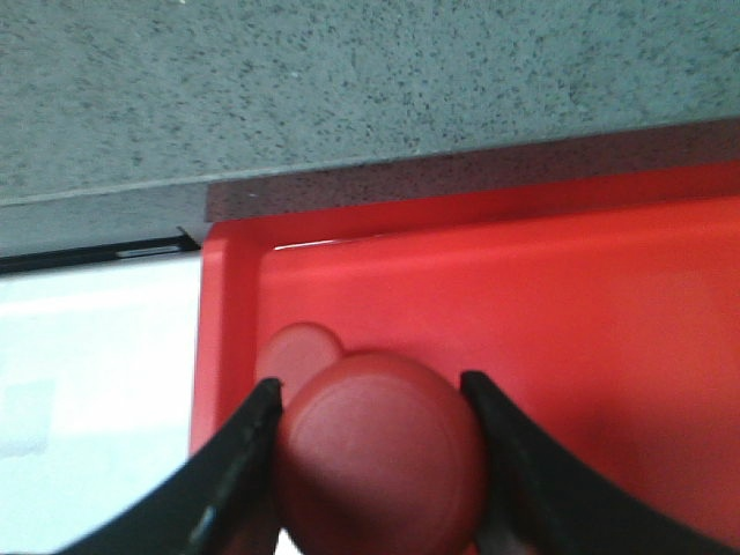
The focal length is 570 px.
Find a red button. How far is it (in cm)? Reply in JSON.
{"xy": [382, 457], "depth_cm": 8.6}
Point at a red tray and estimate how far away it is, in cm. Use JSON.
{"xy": [578, 301], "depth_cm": 30.7}
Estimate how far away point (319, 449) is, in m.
0.09
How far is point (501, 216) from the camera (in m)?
0.32
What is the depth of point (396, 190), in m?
0.27
